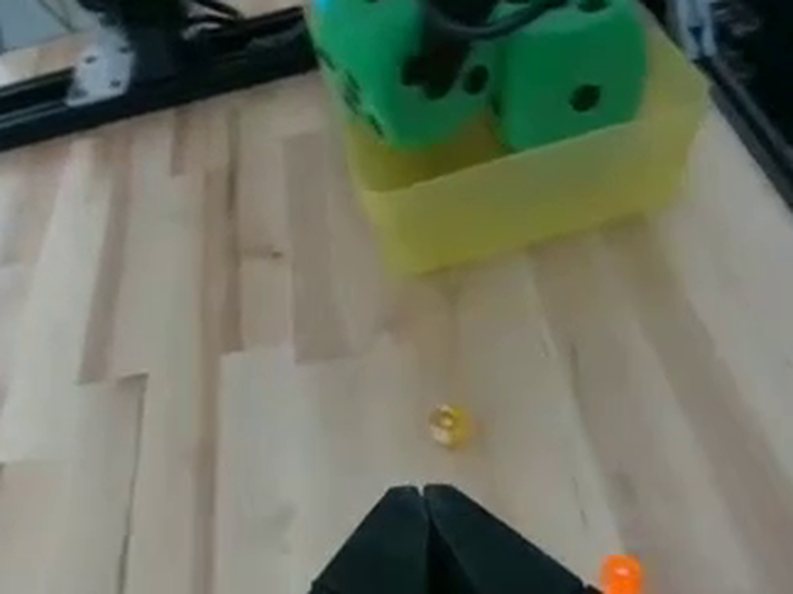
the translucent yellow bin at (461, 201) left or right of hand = Right.
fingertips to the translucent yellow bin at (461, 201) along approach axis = 32.8 cm.
